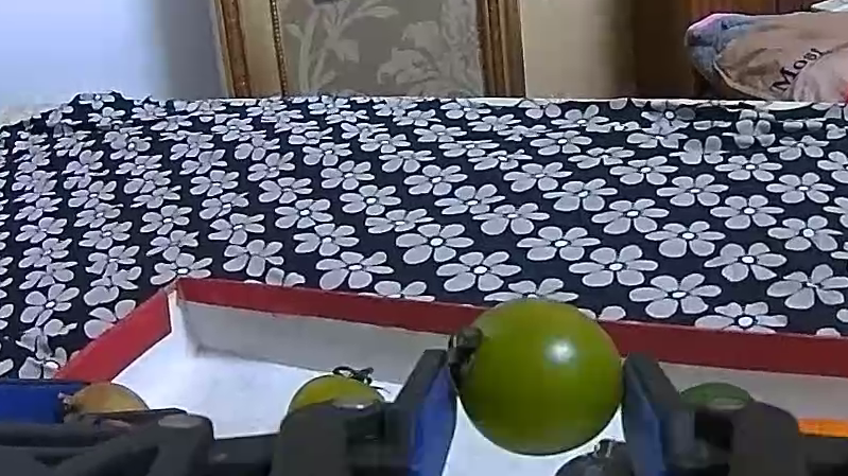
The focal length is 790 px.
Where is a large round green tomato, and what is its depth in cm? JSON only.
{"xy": [534, 367], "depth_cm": 13.4}
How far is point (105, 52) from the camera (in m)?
0.934
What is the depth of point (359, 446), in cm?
9.3
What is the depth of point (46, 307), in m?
0.350
